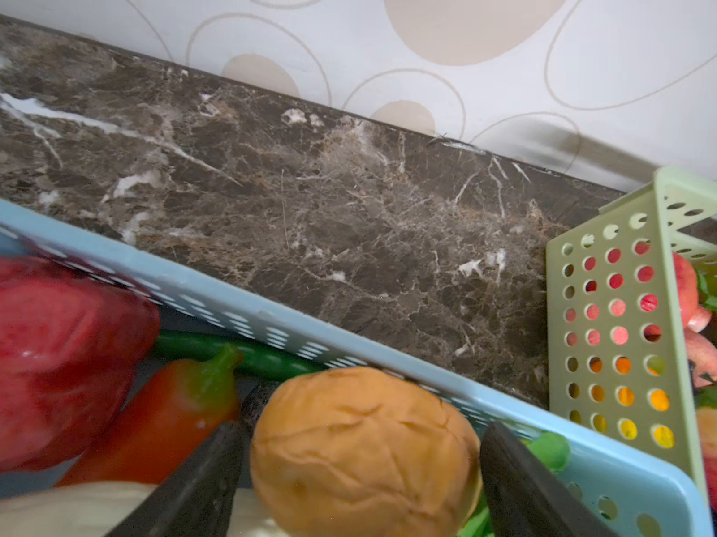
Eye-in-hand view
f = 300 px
Comparing the orange pepper at (165, 413) and the red pepper at (26, 362), the more distant object is the orange pepper.
Measured in 3D, the distance from the orange pepper at (165, 413) to the red pepper at (26, 362) is 4.9cm.
The surface at (240, 353) is farther from the camera than the surface at (239, 440) by 4.6cm.
In camera coordinates, the surface at (576, 193) has a depth of 26.1cm.
